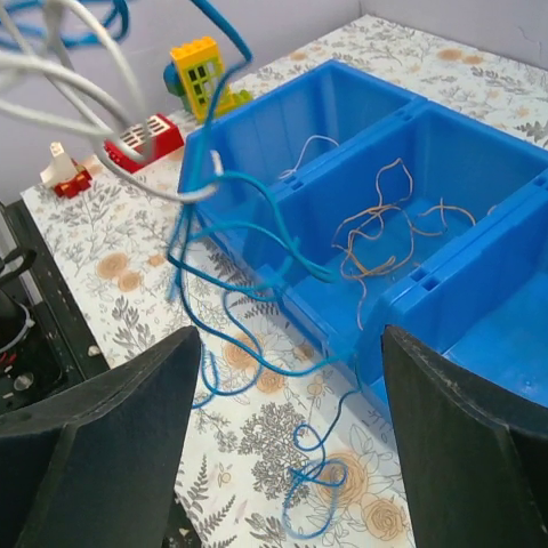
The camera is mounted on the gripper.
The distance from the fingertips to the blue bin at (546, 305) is thirty-four centimetres.
